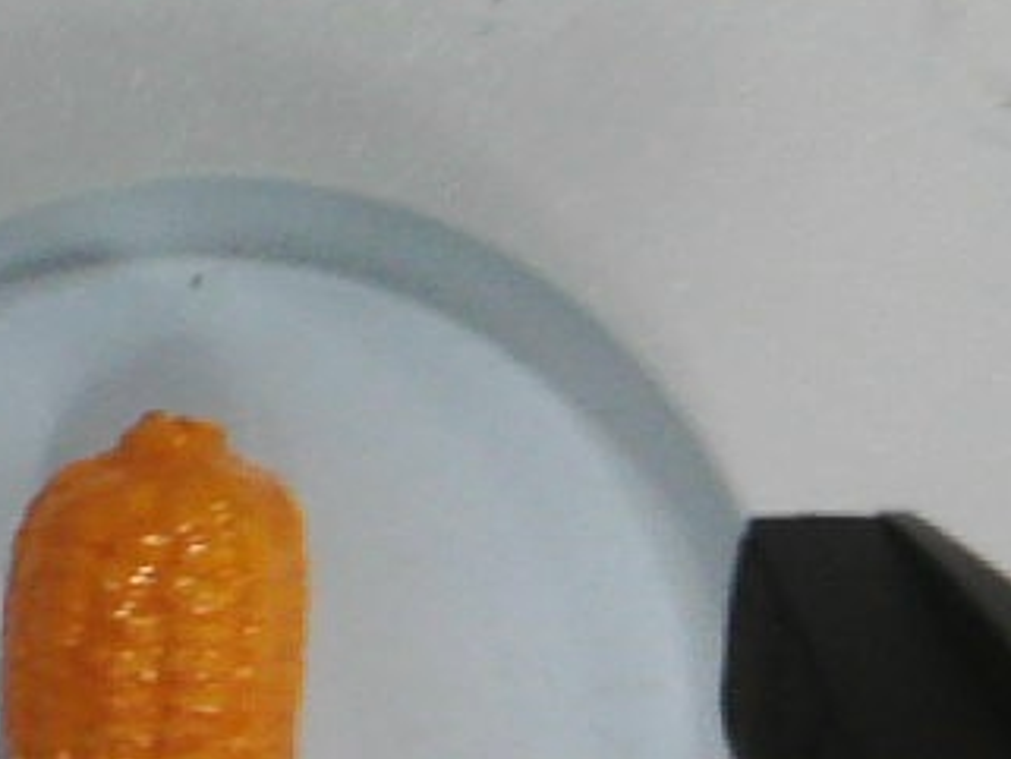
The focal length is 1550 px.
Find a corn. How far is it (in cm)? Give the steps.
Position in the image: (155, 612)
Edges: (4, 713), (294, 713)
Span in the image = 294 - 4 = 290 px
True span ≈ 4.1 cm
Distance = focal length × true span / span in the image = 1550 × 4.1 / 290 = 21.9 cm
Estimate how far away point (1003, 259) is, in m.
0.268
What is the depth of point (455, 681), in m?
0.256
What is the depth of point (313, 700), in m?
0.254
